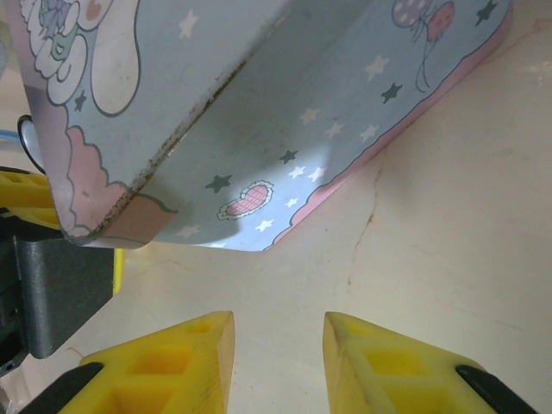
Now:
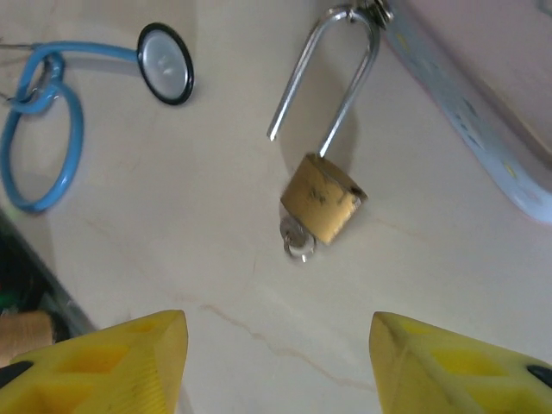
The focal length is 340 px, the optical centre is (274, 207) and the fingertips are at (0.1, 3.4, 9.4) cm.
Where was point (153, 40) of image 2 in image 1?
[26, 128]
